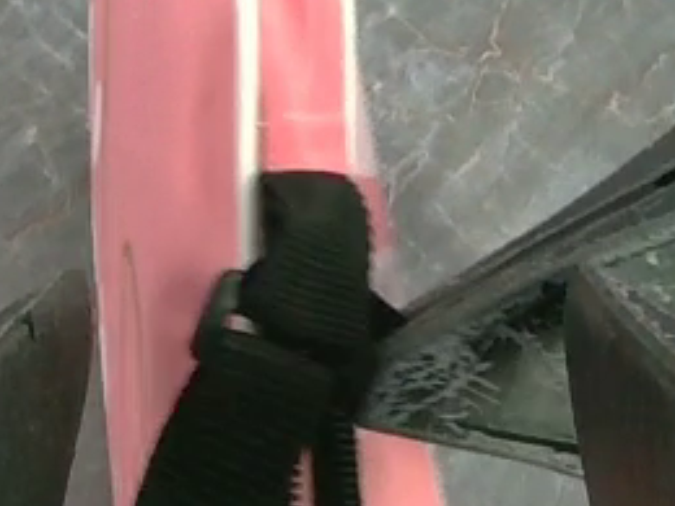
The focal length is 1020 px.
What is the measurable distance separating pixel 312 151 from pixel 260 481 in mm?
51

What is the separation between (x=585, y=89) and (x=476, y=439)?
354 mm

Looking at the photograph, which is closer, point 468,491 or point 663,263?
point 663,263

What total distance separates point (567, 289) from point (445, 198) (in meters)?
0.29

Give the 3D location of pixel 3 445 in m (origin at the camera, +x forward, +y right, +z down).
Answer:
(0.118, -0.038, 0.022)

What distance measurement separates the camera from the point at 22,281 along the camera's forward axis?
1.172ft

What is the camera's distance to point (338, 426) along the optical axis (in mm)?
151

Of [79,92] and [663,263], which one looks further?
[79,92]

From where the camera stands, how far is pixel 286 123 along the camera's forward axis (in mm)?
160

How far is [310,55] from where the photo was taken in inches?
6.36

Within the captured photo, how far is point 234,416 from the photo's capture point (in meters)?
0.14

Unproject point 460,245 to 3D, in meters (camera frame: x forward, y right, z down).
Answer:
(0.432, 0.052, -0.004)

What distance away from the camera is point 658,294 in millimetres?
151

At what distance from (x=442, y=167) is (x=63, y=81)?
0.530 ft

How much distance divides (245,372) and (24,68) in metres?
0.27

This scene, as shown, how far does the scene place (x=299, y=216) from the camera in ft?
0.51

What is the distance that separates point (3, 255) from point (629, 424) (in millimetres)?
283

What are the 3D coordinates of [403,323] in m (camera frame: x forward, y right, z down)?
(0.156, 0.010, 0.010)

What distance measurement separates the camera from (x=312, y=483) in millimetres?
151

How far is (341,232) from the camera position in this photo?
6.07 inches
